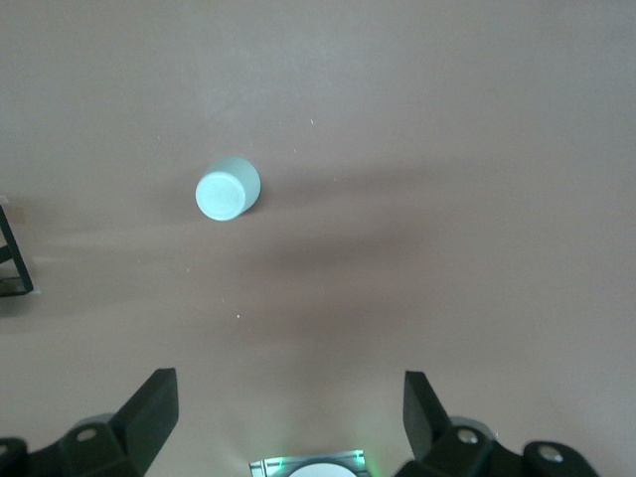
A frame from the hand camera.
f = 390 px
fingertips to the light blue matte tumbler at (229,189) under 140 millimetres?
no
